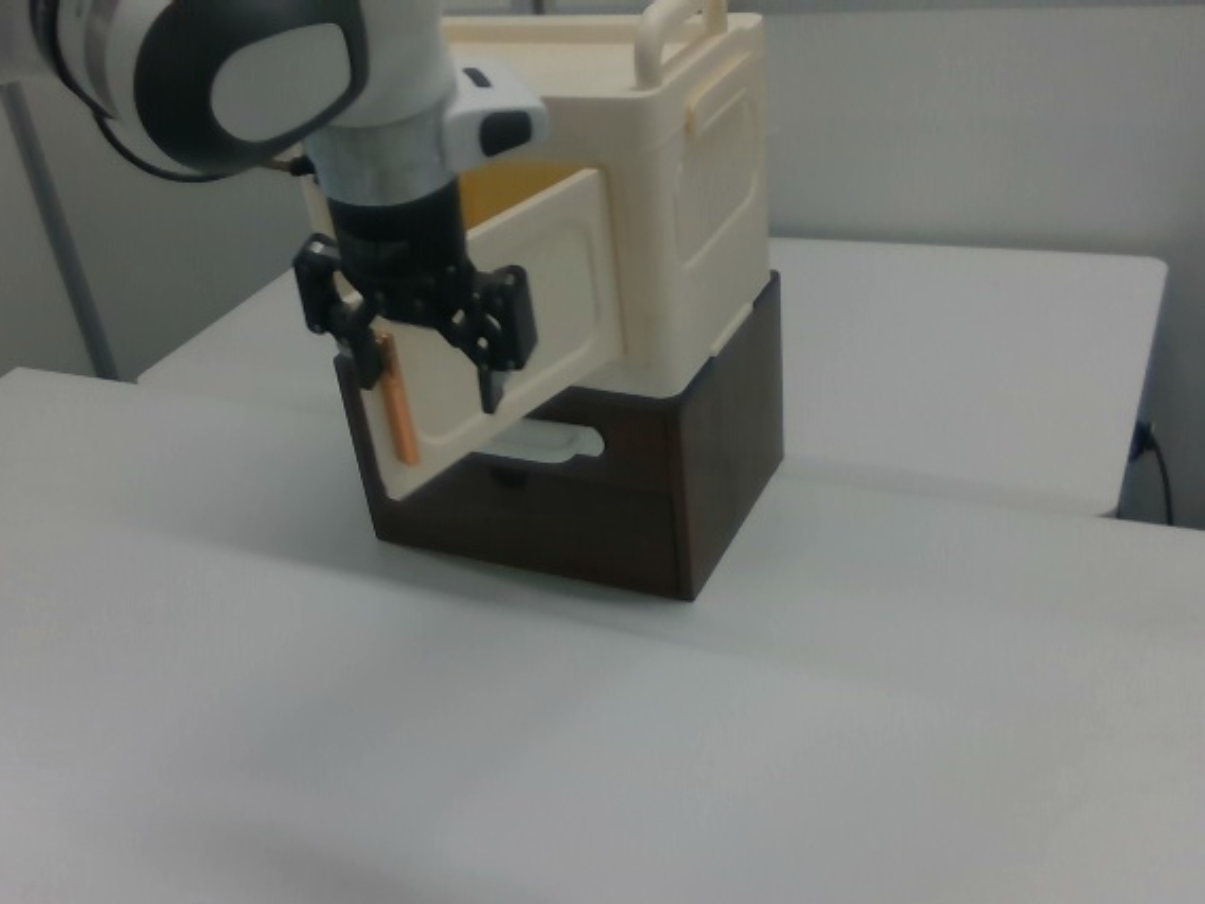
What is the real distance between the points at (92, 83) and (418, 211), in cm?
17.8
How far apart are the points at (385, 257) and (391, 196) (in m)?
0.045
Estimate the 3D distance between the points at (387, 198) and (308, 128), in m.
0.078
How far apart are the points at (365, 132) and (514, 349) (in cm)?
16.7
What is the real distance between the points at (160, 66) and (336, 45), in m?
0.080
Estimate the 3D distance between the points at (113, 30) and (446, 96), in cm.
17.0
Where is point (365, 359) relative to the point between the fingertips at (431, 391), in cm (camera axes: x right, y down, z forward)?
-4.2, -2.0, -0.8
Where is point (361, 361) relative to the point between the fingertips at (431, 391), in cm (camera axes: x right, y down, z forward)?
-4.4, -1.8, -1.3
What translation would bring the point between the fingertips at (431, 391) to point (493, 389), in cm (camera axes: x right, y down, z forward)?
4.1, 0.2, -3.2
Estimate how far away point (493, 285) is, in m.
0.743
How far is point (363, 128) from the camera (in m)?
0.644
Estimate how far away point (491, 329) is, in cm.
78.7
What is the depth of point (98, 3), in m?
0.571
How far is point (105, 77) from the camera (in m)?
0.577
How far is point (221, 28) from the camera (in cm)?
55.0
